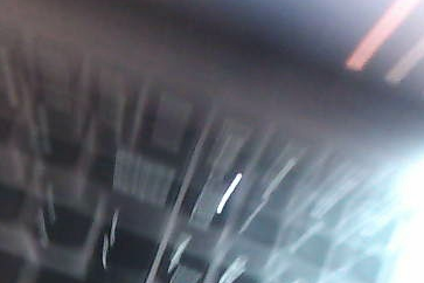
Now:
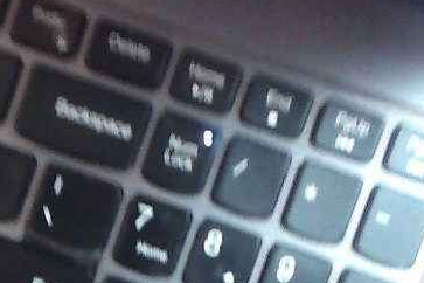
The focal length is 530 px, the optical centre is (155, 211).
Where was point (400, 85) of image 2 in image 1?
[355, 175]
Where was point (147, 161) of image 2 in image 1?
[177, 223]
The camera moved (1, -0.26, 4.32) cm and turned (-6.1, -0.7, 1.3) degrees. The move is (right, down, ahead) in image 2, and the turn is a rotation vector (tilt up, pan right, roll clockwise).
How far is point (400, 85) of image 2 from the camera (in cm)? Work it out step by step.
In image 1: (355, 175)
Lens distortion: small
Corrected for the turn = (355, 175) rotated by (6.1, 0.7, -1.3) degrees = (364, 113)
Shift in x = 364 − 400 = -36 px
Pixels from centre = 364 − 155 = 209 px
Depth = (focal length × move right − pixels from centre × move ahead) / shift = (530 × 1 − 209 × 4.32) / (-36) = (530 − 902.88) / (-36) = -372.88 / (-36) = 10.4 cm
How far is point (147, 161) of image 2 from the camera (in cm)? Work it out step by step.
In image 1: (177, 223)
Lens distortion: small
Corrected for the turn = (177, 223) rotated by (6.1, 0.7, -1.3) degrees = (183, 166)
Shift in x = 183 − 147 = 36 px
Pixels from centre = 183 − 155 = 28 px
Depth = (focal length × move right − pixels from centre × move ahead) / shift = (530 × 1 − 28 × 4.32) / 36 = (530 − 120.96) / 36 = 409.04 / 36 = 11.4 cm
